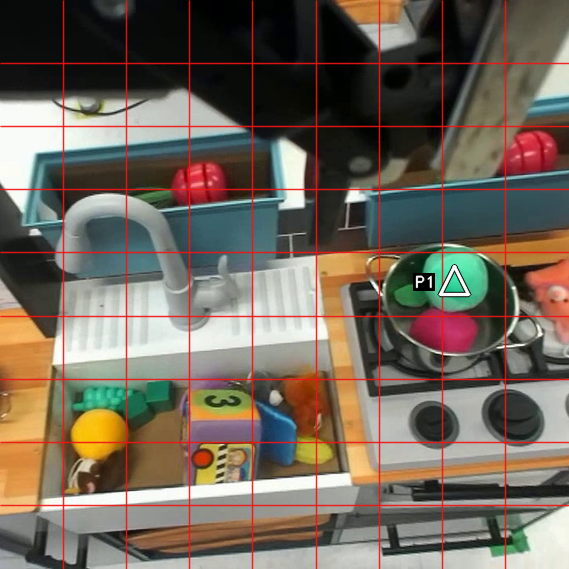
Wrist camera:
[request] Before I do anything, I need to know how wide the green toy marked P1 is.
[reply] Approx. 6.2 cm
